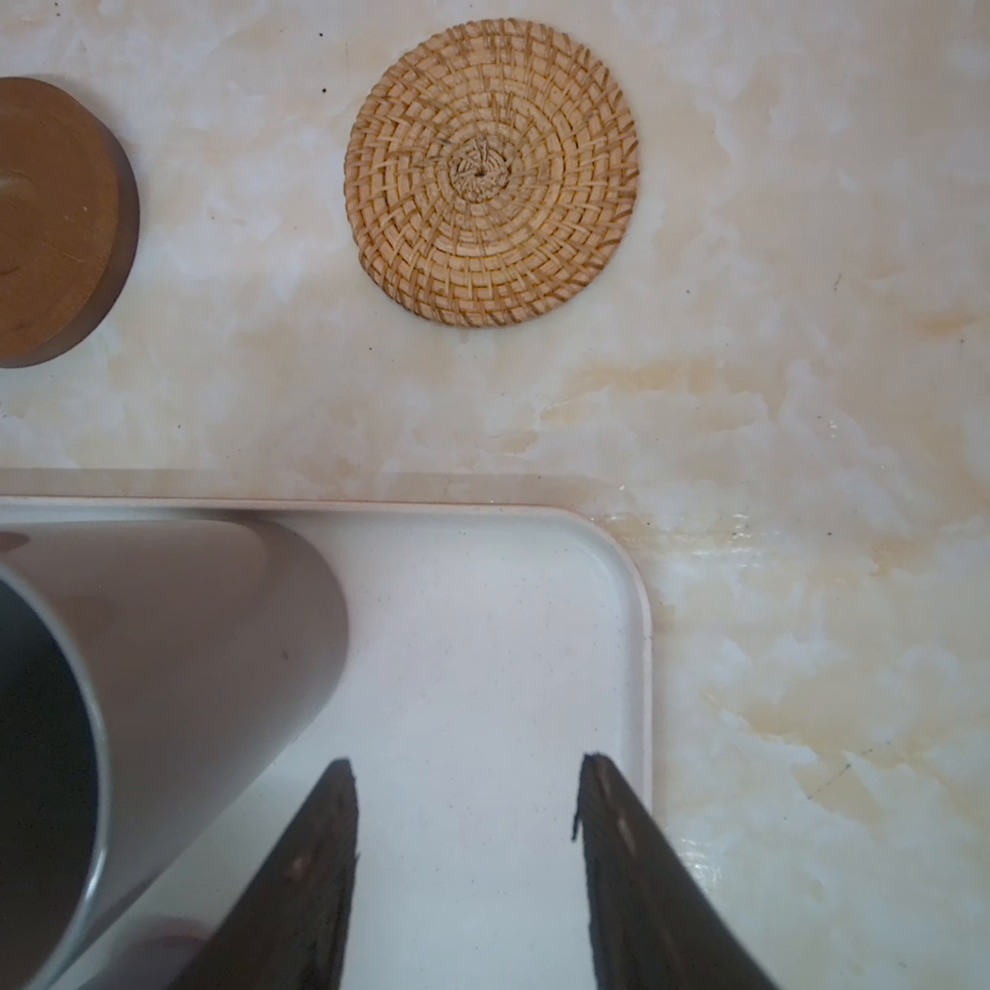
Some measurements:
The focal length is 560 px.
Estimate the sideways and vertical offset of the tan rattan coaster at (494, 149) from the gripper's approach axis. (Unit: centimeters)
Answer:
right by 1.3 cm and up by 9.5 cm
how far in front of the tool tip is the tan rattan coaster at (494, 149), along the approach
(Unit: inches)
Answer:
approximately 6.6 in
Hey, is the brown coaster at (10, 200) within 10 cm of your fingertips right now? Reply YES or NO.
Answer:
NO
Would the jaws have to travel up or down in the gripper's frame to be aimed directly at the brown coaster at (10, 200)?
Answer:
up
